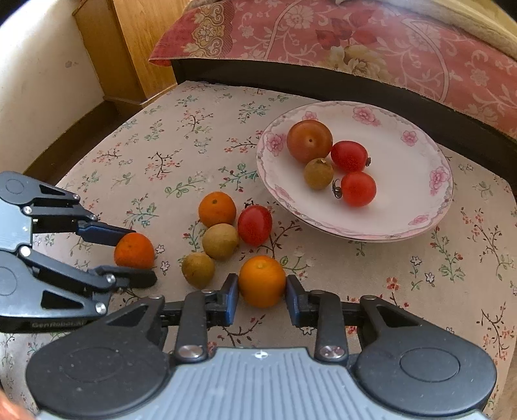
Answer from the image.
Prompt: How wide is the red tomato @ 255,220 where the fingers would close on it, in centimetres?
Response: 2.6 centimetres.

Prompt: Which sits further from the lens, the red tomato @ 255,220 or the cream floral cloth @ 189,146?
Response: The cream floral cloth.

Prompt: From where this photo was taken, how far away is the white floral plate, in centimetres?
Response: 19.6 centimetres.

